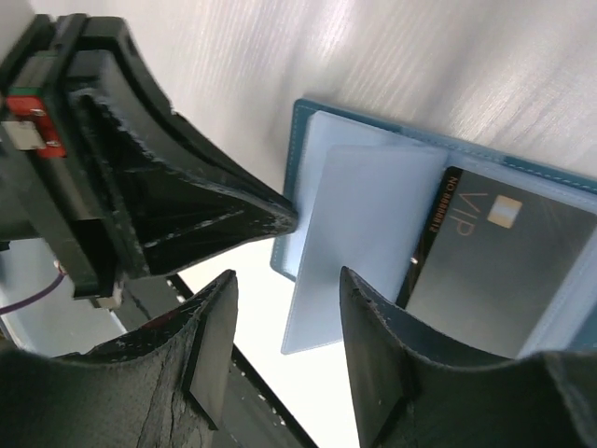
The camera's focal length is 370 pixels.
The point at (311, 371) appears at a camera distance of 23.9 cm.
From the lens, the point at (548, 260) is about 13.3 cm away.
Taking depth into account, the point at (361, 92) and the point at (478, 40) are 5.2 cm apart.
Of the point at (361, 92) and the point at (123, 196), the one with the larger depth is the point at (361, 92).
